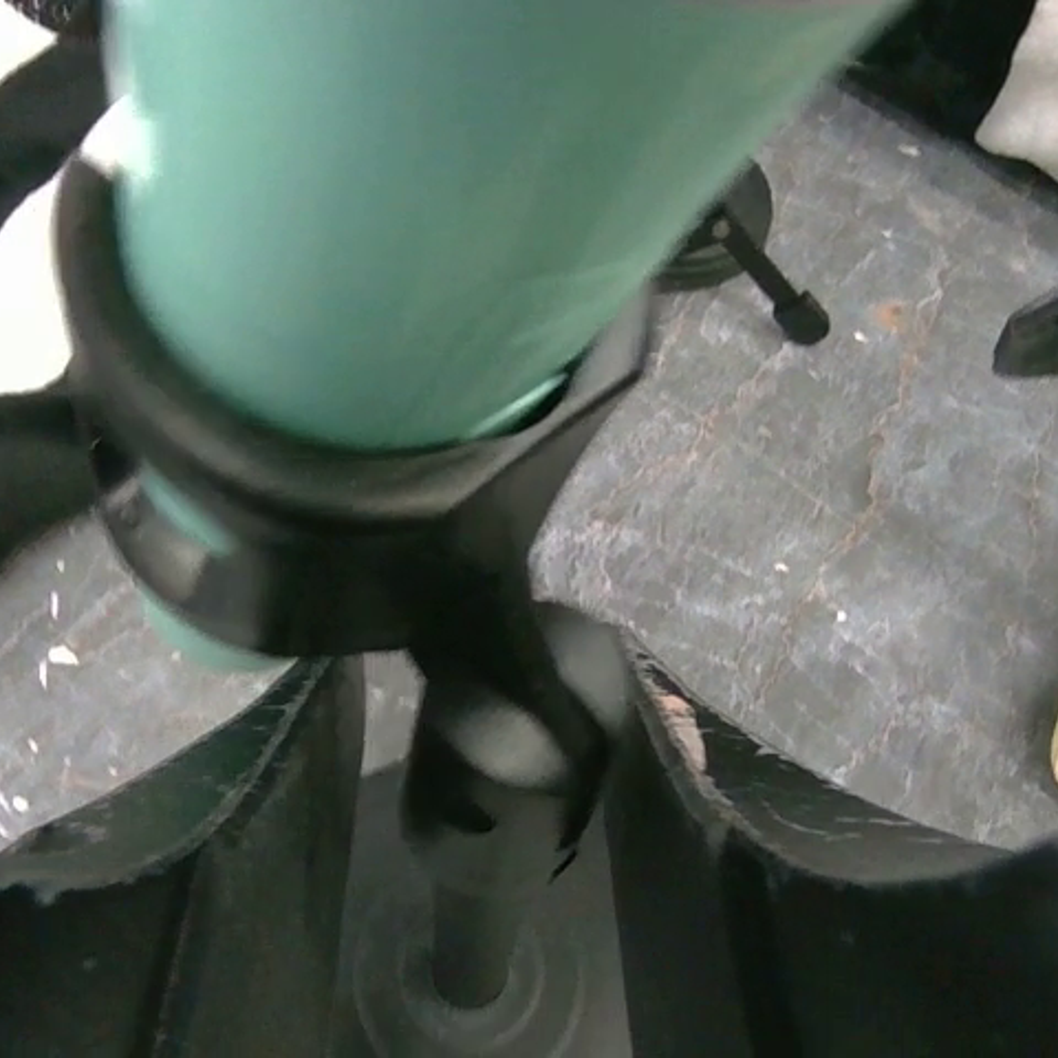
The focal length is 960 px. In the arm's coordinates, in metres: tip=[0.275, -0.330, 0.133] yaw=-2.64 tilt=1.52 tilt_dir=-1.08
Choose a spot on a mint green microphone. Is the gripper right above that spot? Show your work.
Mint green microphone: pixel (419, 314)
Where the gripper would land: (440, 881)
Gap right in the picture ≈ -0.012 m
Gap up in the picture ≈ -0.023 m (measured in the arm's xy plane; from this camera angle, the point appears above the landing spot)
Picture right, in the arm's axes = (cos(yaw), sin(yaw)) = (cos(-2.64), sin(-2.64)) = (-0.877, -0.481)
Picture up, in the arm's axes = (-sin(yaw), cos(yaw)) = (0.481, -0.877)
Move = gap right × picture right + gap up × picture up = -0.012 × (-0.877, -0.481) + (-0.023) × (0.481, -0.877) = (-0.001, 0.026) m
Goal = tip + move = (0.275, -0.330) + (-0.001, 0.026) = (0.274, -0.304) m
Distance to move = √((-0.001)² + 0.026²) = 0.026 m
Lined up (within 0.02 m)? 0.026 ≥ 0.02, so no
